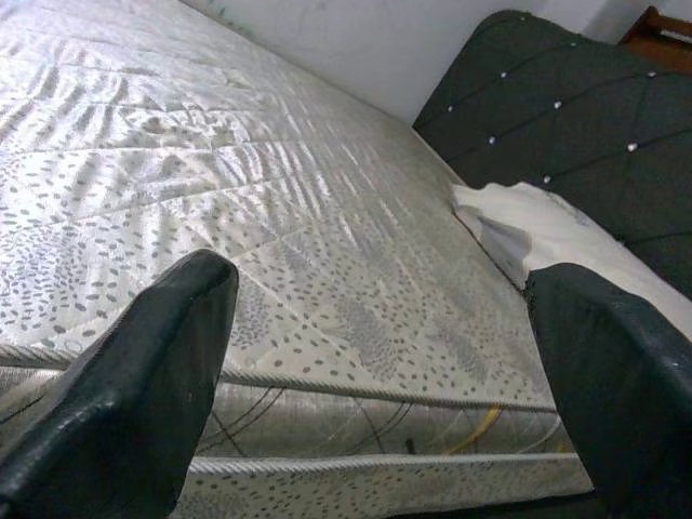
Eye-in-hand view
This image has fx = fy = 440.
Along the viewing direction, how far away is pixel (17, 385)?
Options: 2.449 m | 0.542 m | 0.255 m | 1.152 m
0.255 m

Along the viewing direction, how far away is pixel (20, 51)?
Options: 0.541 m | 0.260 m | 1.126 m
0.541 m

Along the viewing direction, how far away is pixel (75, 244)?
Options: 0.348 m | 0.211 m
0.348 m

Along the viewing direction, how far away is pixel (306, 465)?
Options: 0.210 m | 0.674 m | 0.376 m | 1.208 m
0.376 m

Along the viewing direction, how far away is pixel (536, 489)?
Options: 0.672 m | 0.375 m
0.672 m

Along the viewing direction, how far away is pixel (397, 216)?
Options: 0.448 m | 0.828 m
0.828 m

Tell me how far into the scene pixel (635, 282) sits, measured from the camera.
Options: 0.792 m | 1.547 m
0.792 m

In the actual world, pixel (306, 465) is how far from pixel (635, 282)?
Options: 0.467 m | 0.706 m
0.706 m

